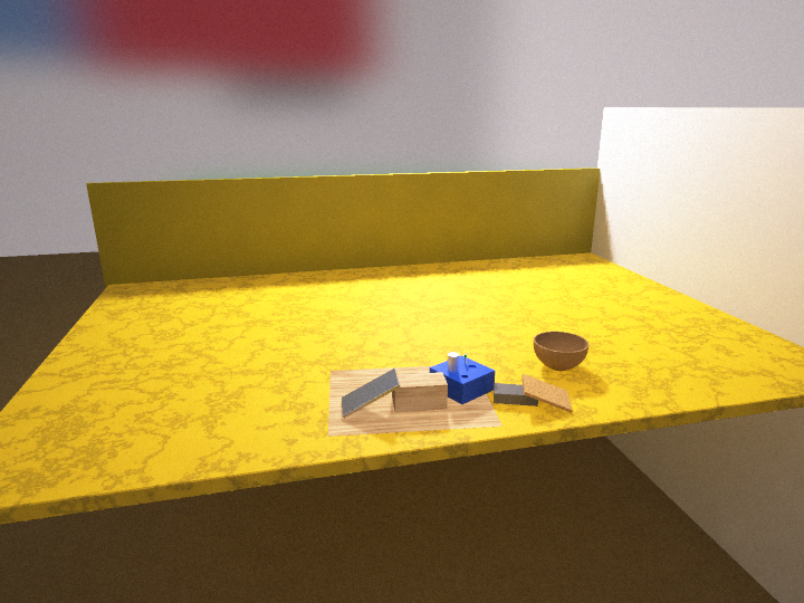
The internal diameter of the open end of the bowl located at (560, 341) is 11.2 centimetres.
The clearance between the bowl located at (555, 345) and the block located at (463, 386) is 13.8 centimetres.
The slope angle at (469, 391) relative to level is 90°.
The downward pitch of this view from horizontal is 19°.
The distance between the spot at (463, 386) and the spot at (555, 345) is 32.2 centimetres.
